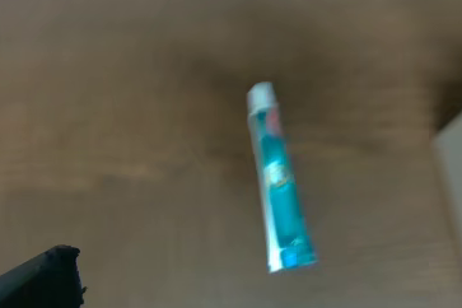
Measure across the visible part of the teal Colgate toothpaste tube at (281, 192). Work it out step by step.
Physical size ≈ 14.8 cm
Endpoints: (267, 83), (292, 266)
Size in pixels = sqrt((292 - 267)^2 + (266 - 83)^2) = 185 px
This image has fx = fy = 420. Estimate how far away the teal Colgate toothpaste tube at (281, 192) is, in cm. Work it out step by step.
Depth = focal length * physical size / size in pixels = 420 * 14.8 / 185 = 33.6 cm
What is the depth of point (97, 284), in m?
0.317
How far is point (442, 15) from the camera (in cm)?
38.1
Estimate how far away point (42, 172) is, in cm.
34.8
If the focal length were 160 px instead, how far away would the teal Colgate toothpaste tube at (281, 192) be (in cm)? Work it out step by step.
Depth = focal length * physical size / size in pixels = 160 * 14.8 / 185 = 12.8 cm
